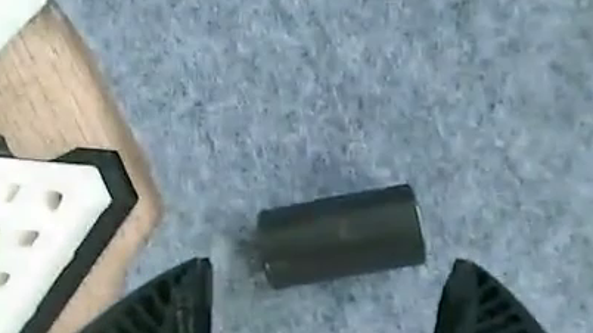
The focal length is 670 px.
The black sleeve has a width of 1.7 cm.
Between the wooden base plate and the black sleeve, the nearer to the camera turns out to be the black sleeve.
The object referred to as the black sleeve is roughly 3.4 cm long.
